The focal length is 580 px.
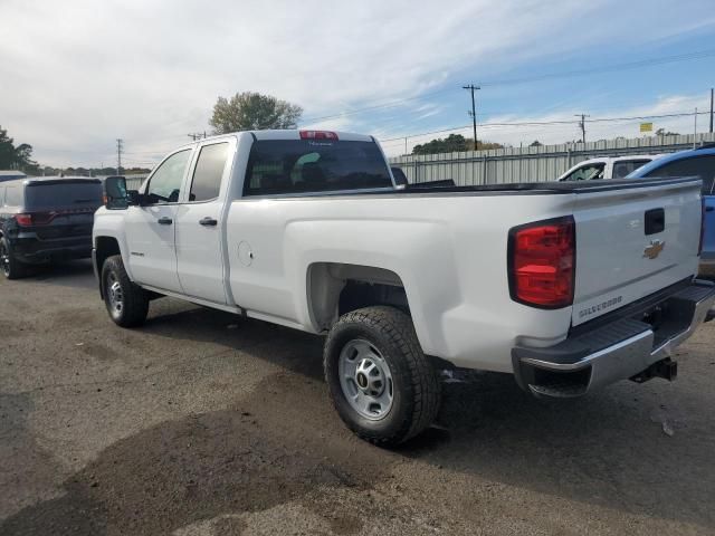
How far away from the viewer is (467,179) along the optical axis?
24297 millimetres

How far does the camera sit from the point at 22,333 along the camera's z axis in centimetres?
666

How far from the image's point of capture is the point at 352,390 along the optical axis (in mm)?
3705

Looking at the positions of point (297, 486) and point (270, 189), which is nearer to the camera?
point (297, 486)

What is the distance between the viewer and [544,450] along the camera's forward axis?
3.47 metres

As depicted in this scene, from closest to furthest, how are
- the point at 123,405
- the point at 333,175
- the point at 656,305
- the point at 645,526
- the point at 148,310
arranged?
the point at 645,526, the point at 656,305, the point at 123,405, the point at 333,175, the point at 148,310

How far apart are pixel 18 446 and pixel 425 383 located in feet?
8.75

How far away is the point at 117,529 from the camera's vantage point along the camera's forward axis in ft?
9.22

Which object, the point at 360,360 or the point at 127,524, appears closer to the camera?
the point at 127,524

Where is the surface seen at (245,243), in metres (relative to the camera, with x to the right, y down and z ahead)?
(-0.83, -0.18, 4.29)

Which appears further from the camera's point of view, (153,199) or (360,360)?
(153,199)

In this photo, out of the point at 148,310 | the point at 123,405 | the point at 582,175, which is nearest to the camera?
the point at 123,405

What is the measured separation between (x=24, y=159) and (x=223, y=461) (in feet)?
272

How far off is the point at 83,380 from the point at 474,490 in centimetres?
353

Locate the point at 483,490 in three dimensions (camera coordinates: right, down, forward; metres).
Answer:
(0.66, 1.18, 3.07)

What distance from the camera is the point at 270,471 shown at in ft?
10.8

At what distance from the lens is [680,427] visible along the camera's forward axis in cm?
371

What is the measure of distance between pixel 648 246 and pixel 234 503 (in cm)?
263

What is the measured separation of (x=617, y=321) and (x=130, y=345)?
473 centimetres

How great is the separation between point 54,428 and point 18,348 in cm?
245

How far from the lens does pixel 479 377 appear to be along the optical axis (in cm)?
453

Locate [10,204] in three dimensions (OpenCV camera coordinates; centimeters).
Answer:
(-649, -118, 1087)

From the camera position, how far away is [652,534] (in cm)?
266
